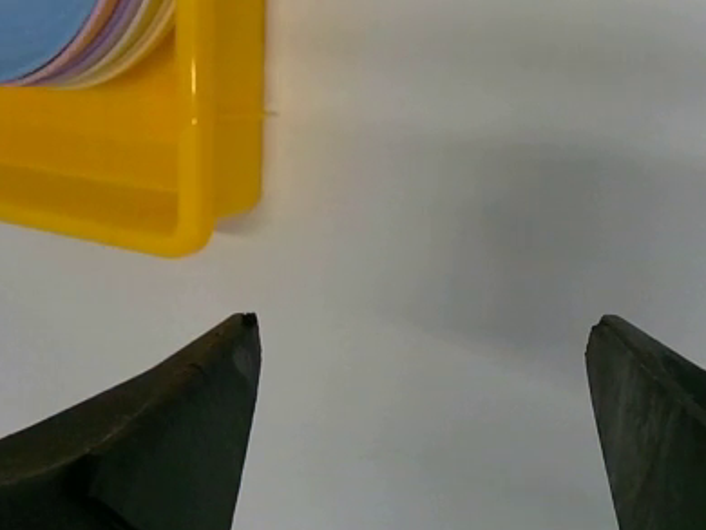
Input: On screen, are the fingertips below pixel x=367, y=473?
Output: No.
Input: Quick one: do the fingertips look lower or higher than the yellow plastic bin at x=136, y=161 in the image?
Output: Lower.
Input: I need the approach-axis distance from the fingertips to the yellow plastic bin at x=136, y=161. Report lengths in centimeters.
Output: 20.5 cm.
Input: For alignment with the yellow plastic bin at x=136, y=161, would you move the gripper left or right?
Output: Left.
